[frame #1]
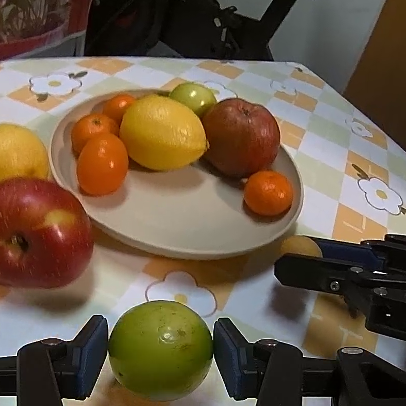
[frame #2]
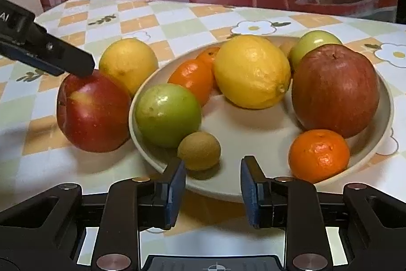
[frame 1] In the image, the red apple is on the left.
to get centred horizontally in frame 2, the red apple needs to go right.
